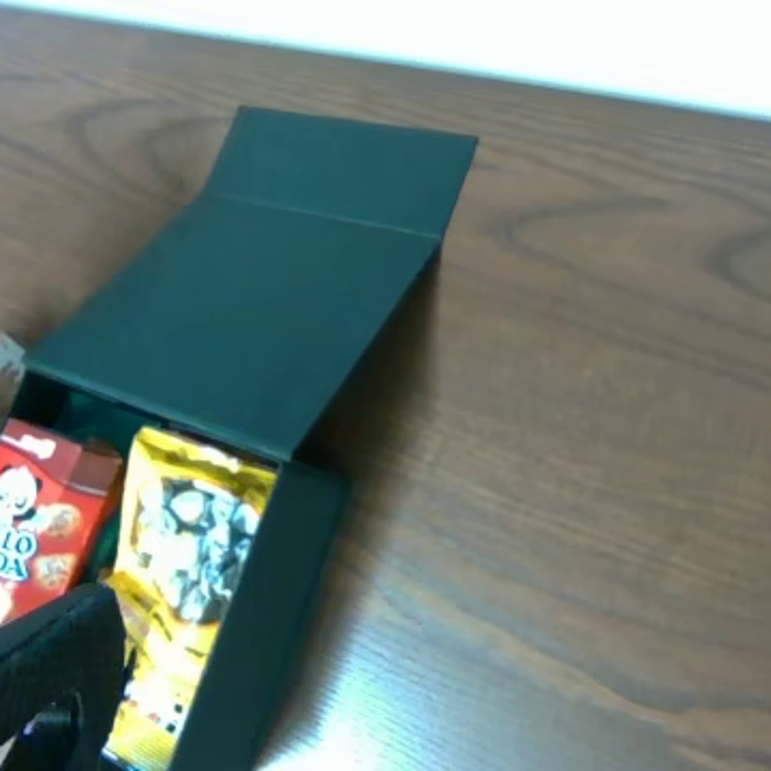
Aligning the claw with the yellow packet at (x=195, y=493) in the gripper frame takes 142 millimetres to the left and 144 millimetres down.
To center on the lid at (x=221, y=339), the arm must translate left.
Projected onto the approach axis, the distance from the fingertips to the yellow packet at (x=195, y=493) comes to 250 millimetres.
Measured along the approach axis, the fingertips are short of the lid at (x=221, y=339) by 313 millimetres.
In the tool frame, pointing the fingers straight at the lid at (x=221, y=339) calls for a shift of 138 millimetres to the left and 77 millimetres down.
